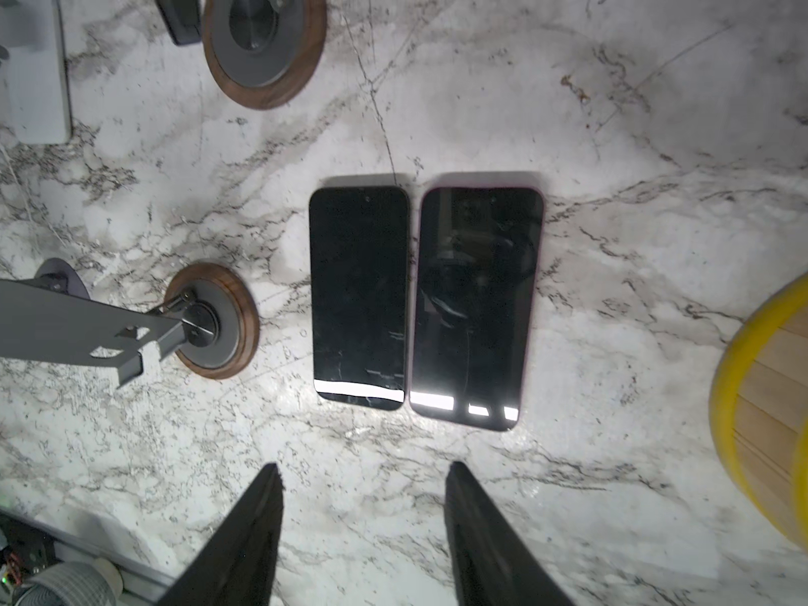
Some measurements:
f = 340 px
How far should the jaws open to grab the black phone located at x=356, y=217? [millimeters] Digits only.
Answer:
71
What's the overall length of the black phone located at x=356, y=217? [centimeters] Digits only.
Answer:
14.6
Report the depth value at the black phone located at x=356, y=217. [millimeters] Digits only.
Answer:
231
